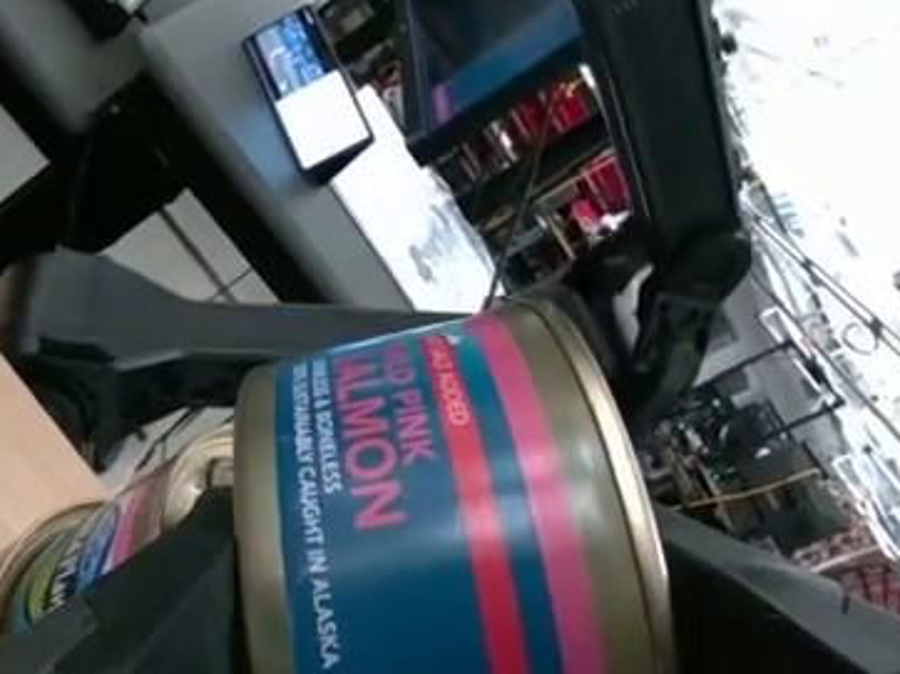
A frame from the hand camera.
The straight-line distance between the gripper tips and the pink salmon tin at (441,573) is 1.5 centimetres.
